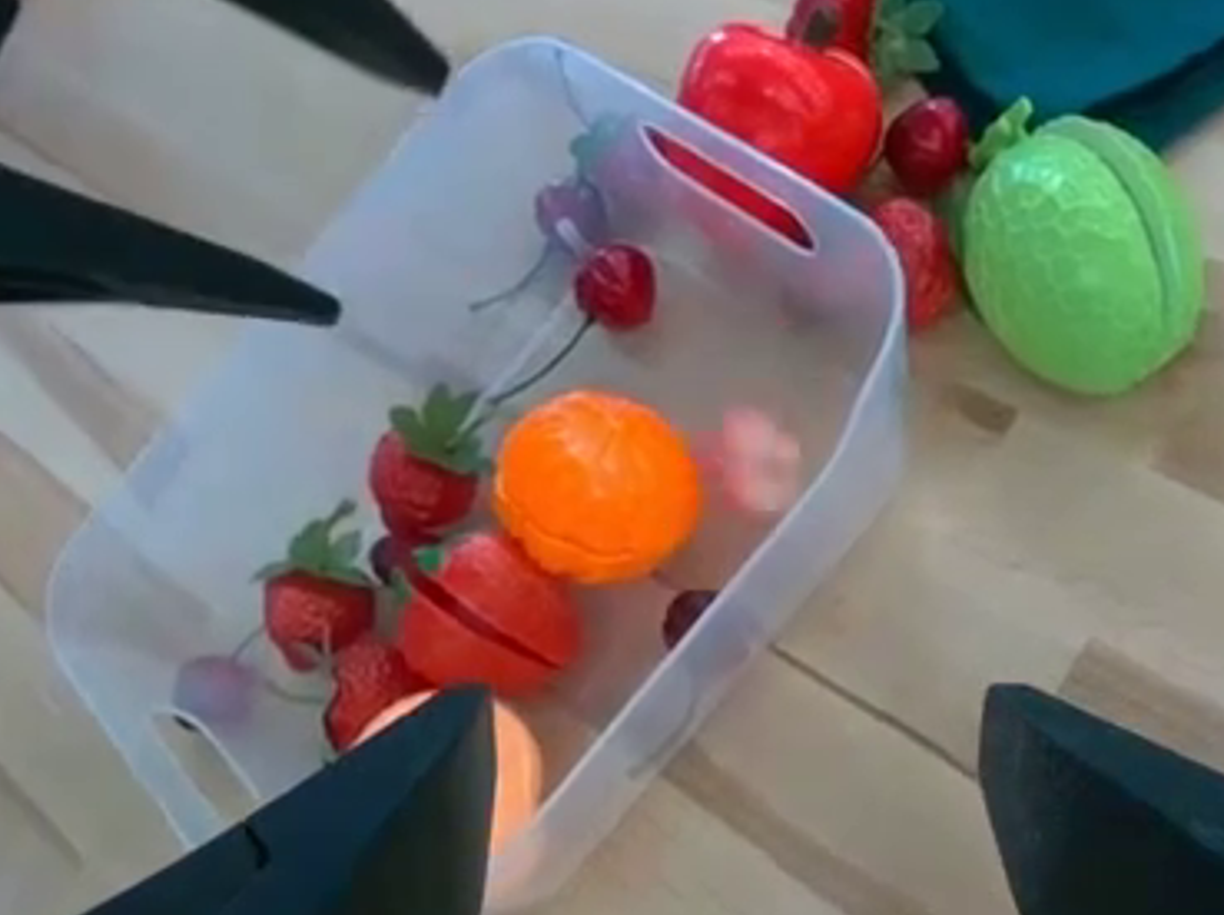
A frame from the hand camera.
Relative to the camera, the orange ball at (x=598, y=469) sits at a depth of 26.3 cm.
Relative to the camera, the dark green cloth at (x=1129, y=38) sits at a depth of 28.5 cm.
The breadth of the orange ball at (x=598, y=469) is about 5.0 cm.
